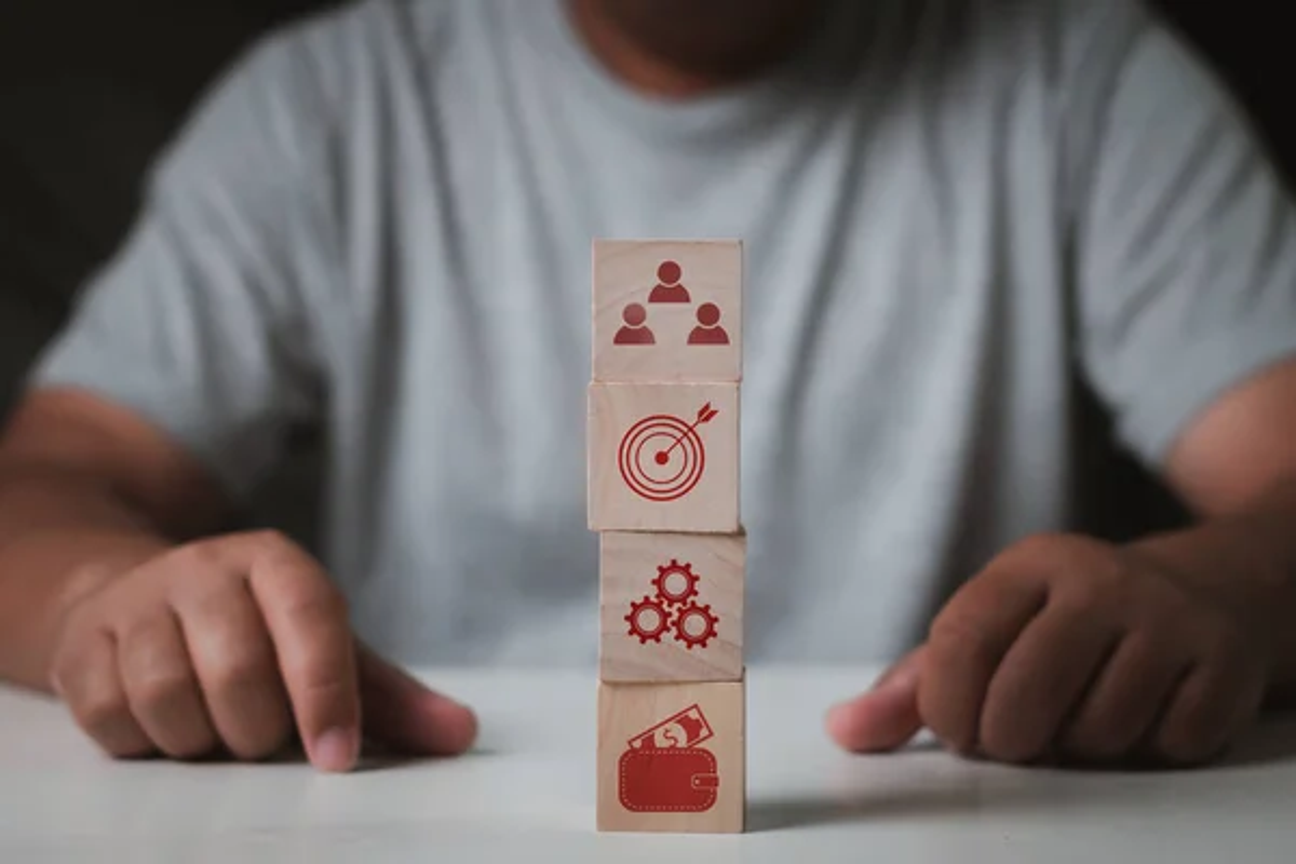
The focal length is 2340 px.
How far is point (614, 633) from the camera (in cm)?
56.5
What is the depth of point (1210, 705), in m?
0.630
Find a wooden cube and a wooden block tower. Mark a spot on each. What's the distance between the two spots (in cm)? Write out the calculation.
Wooden cube: pixel (670, 605), depth ≈ 56.2 cm
Wooden block tower: pixel (670, 534), depth ≈ 56.3 cm
Gap in the image plane ≈ 1.7 cm
Depth gap = 56.3 - 56.2 = 0.1 cm
Total distance = √(gap in the image plane² + depth gap²) = √(1.7² + 0.1²) = 1.7 cm
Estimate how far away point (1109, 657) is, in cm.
62.6
